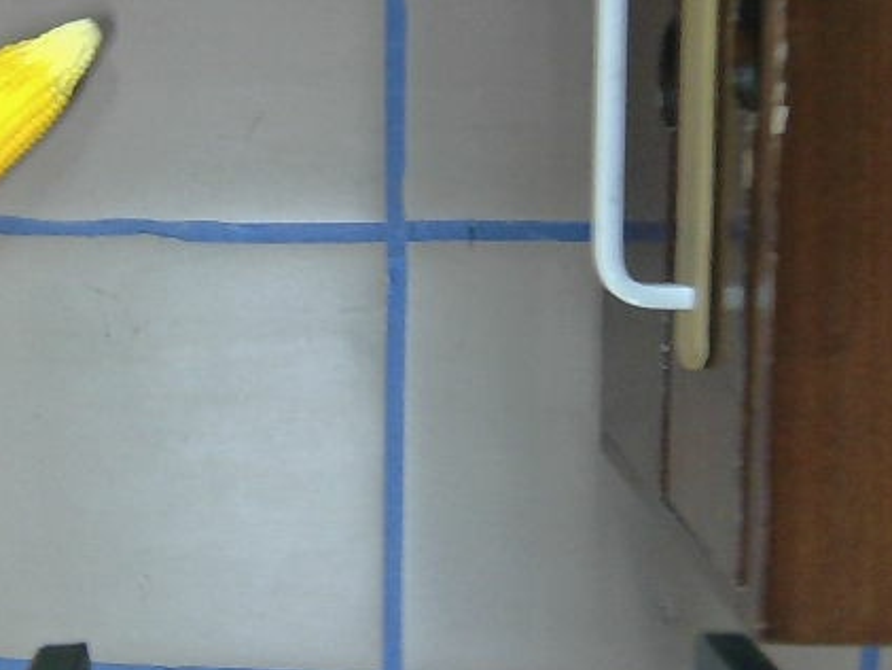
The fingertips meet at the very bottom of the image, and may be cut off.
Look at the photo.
how far left right up down to get on the white handle at pixel (613,49)
[A] 8.6 centimeters to the right, 12.2 centimeters up
[B] 8.6 centimeters to the left, 12.2 centimeters up
[C] 8.6 centimeters to the right, 12.2 centimeters down
[D] 8.6 centimeters to the left, 12.2 centimeters down

A

In this picture, how far from the camera is the white handle at pixel (613,49)?
[A] 32.1 centimeters
[B] 8.0 centimeters
[C] 16.0 centimeters
[D] 4.0 centimeters

A

